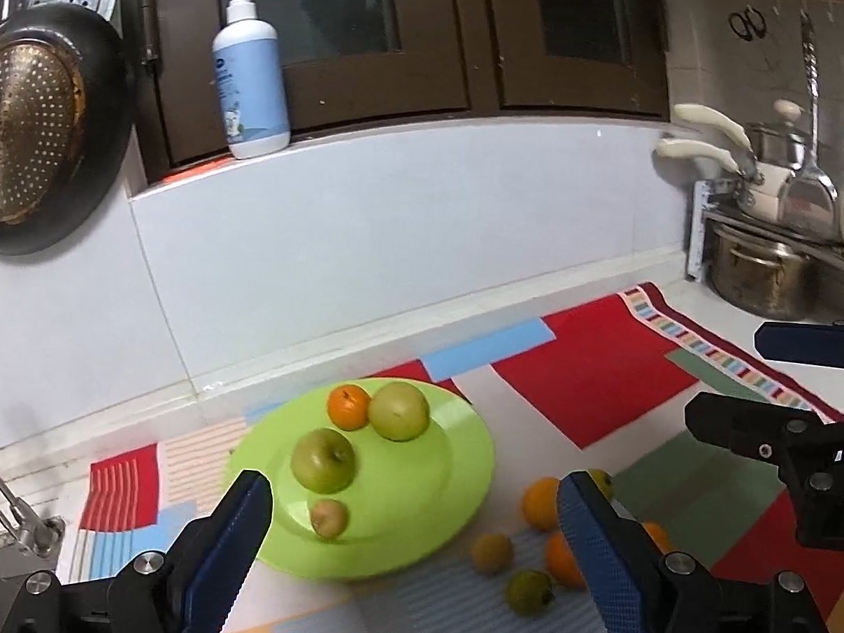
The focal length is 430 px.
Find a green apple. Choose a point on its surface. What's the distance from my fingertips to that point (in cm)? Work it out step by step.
Where the fingertips would meet: at (413, 473), depth ≈ 13.1 cm
Green apple: at (323, 459), depth ≈ 29.8 cm
Ahead = object depth - fingertip depth = 29.8 - 13.1 = 16.7 cm
Right of the fingertips ≈ -6.5 cm
Down from the fingertips ≈ 3.5 cm
Distance = √(ahead² + right² + down²) = √(16.7² + (-6.5)² + 3.5²) = 18.3 cm
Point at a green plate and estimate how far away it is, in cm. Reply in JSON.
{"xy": [412, 494], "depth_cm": 30.8}
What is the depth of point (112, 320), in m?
0.329
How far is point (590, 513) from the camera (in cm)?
8.9
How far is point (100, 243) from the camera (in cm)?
29.4
